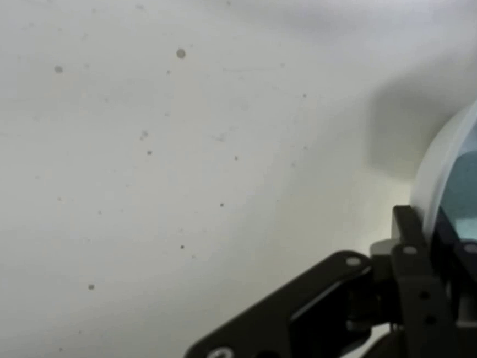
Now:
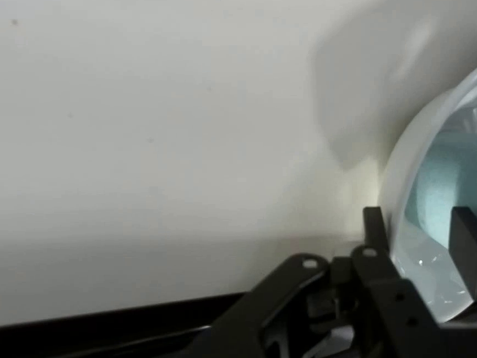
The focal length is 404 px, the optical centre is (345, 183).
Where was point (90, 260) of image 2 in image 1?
out of view
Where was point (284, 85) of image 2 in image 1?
hidden
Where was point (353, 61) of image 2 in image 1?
hidden
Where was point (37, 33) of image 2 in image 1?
[201, 262]
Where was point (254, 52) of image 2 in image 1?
hidden
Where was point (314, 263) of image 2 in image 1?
on the gripper
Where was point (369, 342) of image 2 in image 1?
on the gripper
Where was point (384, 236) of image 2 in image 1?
on the gripper
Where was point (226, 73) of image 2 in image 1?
hidden
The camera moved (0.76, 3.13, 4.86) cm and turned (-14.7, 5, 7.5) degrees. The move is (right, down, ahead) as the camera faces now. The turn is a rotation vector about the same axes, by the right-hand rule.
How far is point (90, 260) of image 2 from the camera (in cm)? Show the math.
Same point in image 1: out of view, so can't triangulate
Estimated depth ≈ 11.3 cm
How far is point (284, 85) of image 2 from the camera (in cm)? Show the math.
Same point in image 1: hidden, so can't triangulate
Estimated depth ≈ 13.6 cm
